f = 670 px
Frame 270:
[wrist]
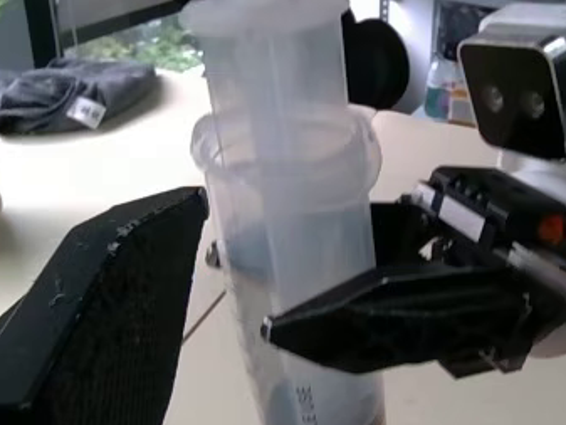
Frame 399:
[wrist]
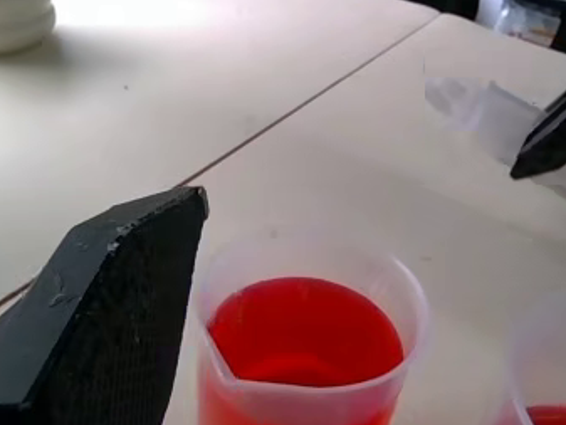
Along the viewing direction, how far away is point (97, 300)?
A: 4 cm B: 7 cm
B
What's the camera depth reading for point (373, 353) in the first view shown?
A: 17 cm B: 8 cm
A
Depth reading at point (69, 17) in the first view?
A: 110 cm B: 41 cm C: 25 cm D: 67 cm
A
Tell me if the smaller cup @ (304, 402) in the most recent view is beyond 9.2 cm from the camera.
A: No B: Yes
B
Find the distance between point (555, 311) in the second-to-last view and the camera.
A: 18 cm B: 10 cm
A
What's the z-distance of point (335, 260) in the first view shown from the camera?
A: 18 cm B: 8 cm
A
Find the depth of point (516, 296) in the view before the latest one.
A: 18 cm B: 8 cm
A
